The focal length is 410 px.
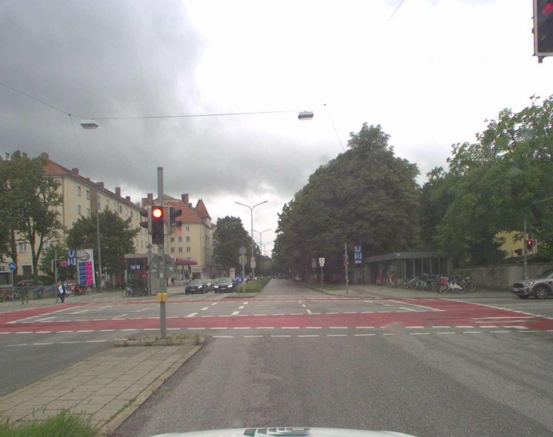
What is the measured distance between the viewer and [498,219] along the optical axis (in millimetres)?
29664

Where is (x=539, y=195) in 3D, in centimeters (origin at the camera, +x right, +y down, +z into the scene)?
(1720, -139, 2735)

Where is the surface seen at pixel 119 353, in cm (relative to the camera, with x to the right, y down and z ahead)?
(-309, 261, 772)

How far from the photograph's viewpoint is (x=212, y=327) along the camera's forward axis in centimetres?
1168

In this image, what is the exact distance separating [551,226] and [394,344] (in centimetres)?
2363

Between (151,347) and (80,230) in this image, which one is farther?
(80,230)

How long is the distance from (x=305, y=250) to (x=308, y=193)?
334 inches

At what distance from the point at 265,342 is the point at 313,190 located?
145 ft

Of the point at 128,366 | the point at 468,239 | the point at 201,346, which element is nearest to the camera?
the point at 128,366

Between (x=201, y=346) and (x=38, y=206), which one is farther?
(x=38, y=206)

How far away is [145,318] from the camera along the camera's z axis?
598 inches

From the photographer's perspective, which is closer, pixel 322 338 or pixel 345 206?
pixel 322 338

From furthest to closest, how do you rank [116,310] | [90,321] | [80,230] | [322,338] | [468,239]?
[80,230] → [468,239] → [116,310] → [90,321] → [322,338]

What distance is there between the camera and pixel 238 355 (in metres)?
7.43

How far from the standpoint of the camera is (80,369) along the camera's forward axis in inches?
247

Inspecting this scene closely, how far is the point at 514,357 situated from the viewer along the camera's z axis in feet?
22.9

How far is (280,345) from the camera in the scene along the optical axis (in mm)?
8510

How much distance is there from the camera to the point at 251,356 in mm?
7381

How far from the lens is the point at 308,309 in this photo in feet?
57.0

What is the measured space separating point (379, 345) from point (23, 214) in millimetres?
42404

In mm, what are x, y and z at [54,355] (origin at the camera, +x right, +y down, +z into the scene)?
(-4553, 2779, 8010)

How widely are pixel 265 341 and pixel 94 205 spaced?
2558 inches

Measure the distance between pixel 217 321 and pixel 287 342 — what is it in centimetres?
505
